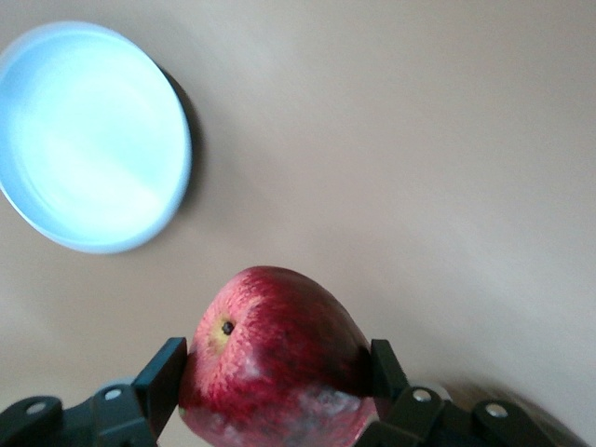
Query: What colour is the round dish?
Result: The round dish is light blue.
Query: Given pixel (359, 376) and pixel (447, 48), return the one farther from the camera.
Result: pixel (447, 48)
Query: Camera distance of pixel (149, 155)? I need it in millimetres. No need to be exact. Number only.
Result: 342
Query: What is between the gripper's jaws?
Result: A red, apple-like fruit is between the gripper's jaws.
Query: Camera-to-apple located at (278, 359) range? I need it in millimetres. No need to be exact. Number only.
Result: 121
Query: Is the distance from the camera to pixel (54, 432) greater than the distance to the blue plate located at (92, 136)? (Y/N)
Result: N
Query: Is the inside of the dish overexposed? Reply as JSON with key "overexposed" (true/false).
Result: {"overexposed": true}
